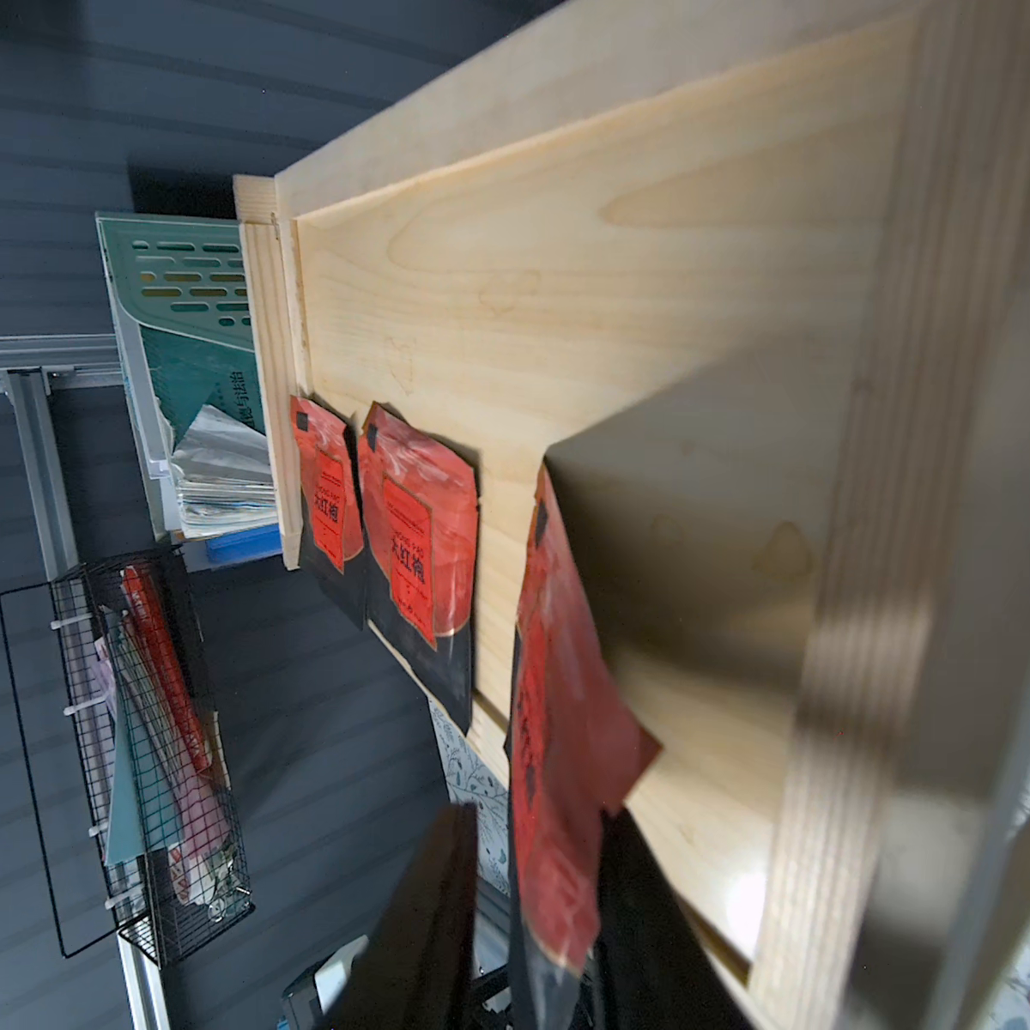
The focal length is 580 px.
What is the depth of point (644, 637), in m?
0.12
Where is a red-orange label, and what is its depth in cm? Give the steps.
Pixel: (410, 517)
Edges: (405, 490), (416, 628)
Apparent span = sqrt((416 - 405)^2 + (628 - 490)^2) = 138 px
Actual span: about 4.8 cm
Depth = focal length * actual span / apparent span = 580 * 4.8 / 138 = 20.2 cm
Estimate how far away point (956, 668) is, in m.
0.06
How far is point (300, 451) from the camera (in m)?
0.29
